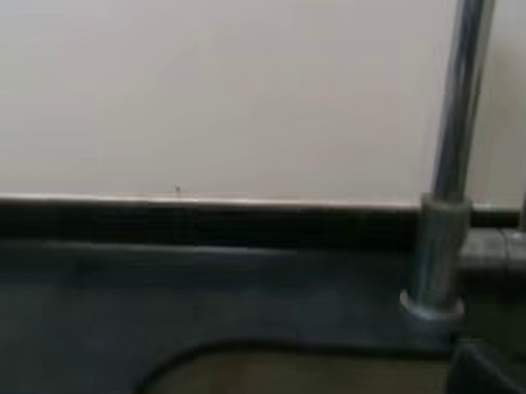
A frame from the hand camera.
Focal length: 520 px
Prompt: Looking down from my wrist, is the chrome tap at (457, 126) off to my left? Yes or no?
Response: no

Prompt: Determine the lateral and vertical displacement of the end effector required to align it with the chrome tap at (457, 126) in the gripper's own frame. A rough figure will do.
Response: right 18 cm; down 7 cm

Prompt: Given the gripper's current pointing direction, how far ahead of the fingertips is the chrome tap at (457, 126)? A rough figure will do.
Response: 28 cm

